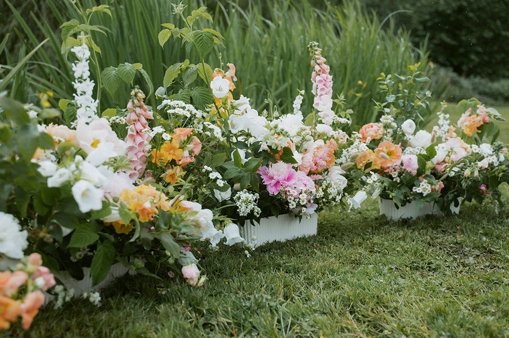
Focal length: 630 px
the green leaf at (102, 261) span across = 0.05 m.
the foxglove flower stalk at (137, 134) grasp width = 0.07 m.
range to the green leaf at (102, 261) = 1.54 m.
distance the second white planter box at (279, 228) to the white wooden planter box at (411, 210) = 0.58 m.
